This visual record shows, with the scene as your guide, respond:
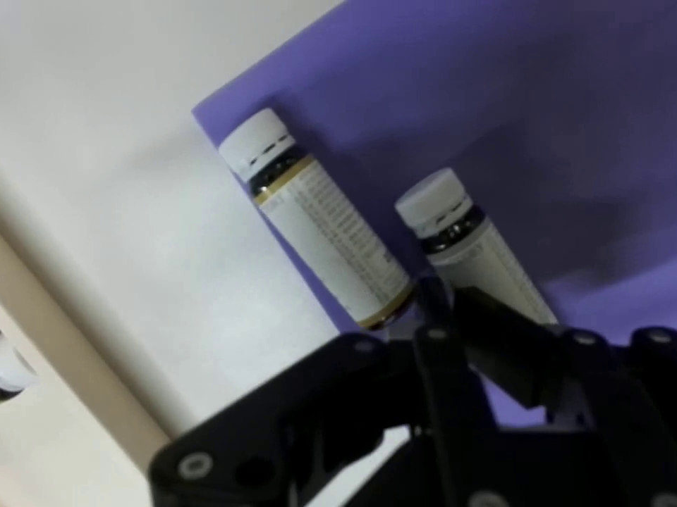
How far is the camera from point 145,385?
0.681 ft

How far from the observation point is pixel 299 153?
163mm

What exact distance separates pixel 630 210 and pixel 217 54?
150 millimetres

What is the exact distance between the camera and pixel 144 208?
18.9 centimetres

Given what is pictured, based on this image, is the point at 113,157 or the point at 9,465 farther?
the point at 9,465

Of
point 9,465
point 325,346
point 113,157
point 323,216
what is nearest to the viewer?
point 325,346

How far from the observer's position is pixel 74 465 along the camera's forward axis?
0.712 ft

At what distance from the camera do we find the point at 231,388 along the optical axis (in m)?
0.205

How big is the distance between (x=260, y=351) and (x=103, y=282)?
6.4cm

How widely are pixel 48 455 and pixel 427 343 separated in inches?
7.08

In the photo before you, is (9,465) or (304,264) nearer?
(304,264)

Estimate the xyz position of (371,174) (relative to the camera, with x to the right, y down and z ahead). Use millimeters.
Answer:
(12, -27, 178)

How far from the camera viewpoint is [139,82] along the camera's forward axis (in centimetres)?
17.7

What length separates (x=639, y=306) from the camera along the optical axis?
0.183 m

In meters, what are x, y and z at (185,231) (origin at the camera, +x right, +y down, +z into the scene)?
(-0.055, -0.008, 0.190)

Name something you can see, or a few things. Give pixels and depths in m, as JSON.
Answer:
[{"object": "inner bottle", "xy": [486, 261], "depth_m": 0.157}, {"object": "wooden tray", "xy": [15, 292], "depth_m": 0.183}, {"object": "purple placemat", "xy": [649, 141], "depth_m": 0.169}, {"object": "outer bottle", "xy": [331, 232], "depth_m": 0.165}]

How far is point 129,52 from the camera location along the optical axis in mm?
175

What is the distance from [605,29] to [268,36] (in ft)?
0.354
